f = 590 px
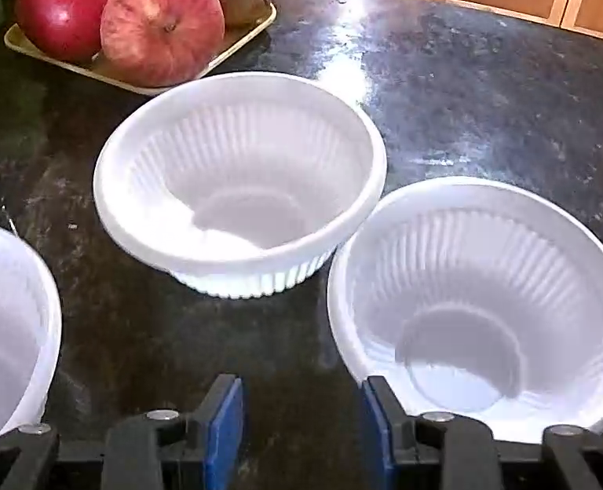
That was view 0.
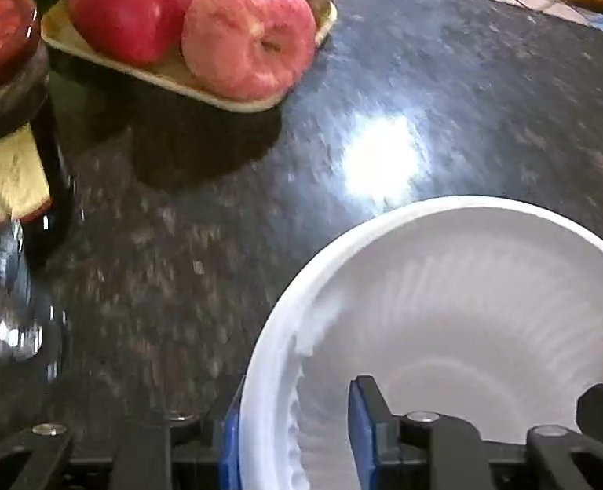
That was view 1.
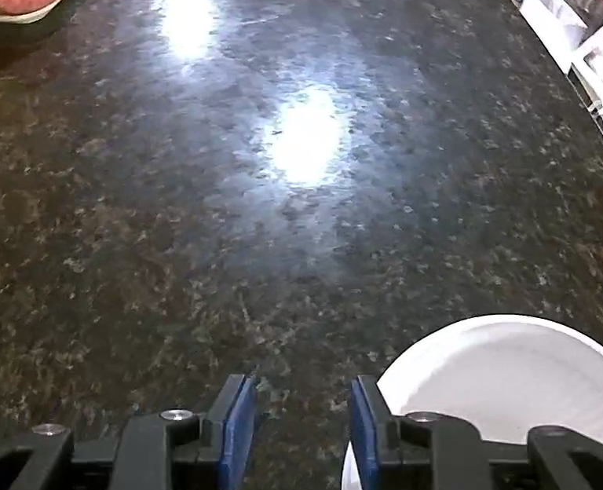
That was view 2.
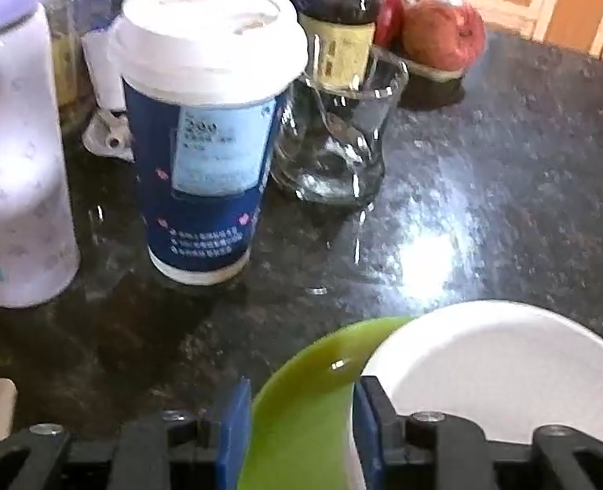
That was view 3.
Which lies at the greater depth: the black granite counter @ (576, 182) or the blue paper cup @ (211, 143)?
the black granite counter
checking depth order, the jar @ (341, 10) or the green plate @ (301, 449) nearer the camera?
the green plate
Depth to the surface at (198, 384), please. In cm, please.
around 28.1 cm
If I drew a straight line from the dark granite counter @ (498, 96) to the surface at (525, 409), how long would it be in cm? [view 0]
around 25.2 cm
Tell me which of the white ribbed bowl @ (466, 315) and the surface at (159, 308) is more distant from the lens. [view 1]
the surface at (159, 308)
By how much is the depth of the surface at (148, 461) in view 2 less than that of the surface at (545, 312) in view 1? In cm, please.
8.4 cm
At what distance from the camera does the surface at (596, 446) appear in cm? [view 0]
around 8.4 cm
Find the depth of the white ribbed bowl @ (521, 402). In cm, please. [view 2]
around 22.9 cm
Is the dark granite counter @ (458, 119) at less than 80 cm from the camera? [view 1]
yes
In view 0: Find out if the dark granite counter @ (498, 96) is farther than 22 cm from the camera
yes
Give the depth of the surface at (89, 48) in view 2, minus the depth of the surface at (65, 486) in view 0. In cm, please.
32.1 cm
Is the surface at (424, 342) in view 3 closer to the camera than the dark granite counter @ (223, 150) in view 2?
yes
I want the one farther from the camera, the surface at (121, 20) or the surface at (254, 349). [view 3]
the surface at (254, 349)
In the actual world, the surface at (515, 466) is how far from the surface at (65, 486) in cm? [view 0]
around 7.7 cm
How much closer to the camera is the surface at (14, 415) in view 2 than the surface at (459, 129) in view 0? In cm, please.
13.3 cm
